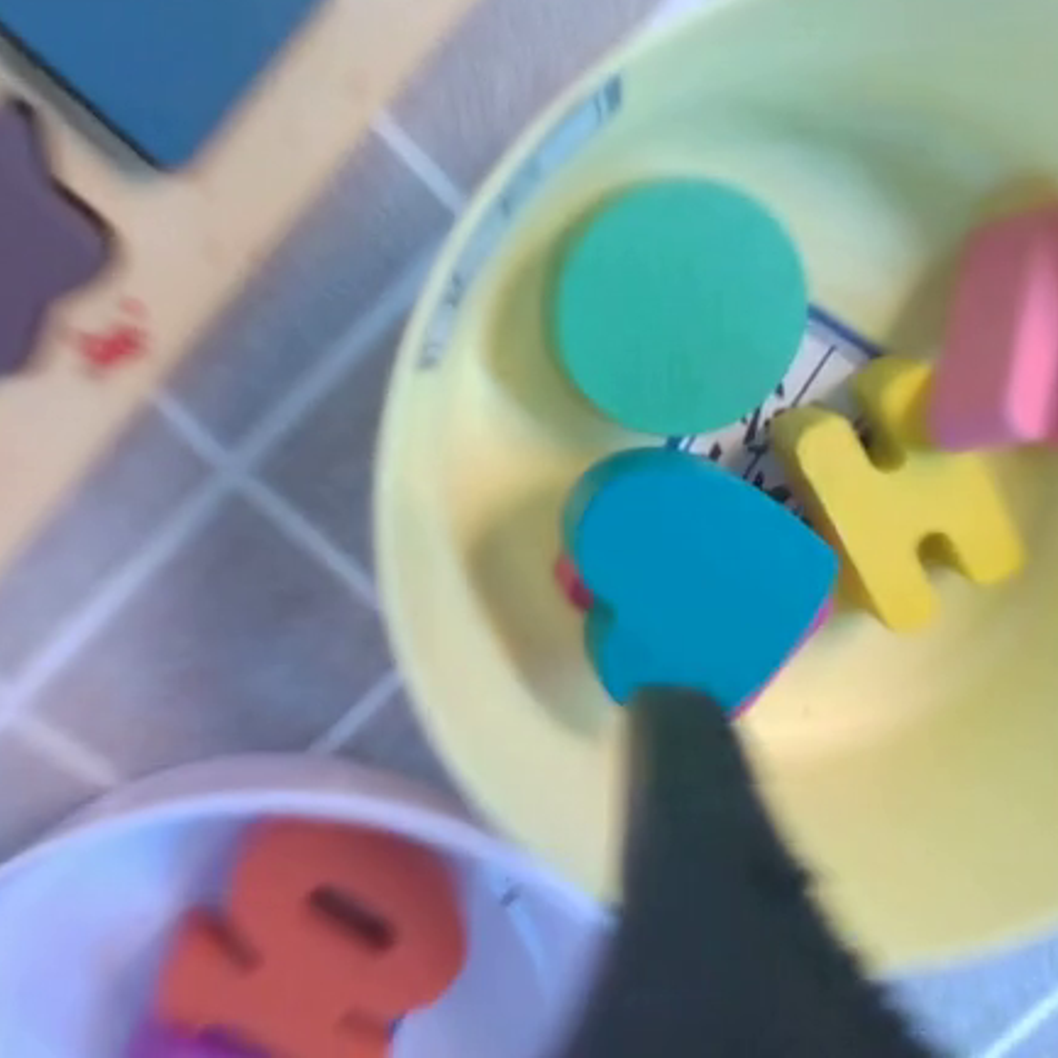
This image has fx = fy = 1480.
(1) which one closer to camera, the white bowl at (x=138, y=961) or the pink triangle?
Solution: The pink triangle
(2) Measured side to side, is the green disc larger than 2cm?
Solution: Yep
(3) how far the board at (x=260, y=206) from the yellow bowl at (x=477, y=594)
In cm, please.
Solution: 6.4cm
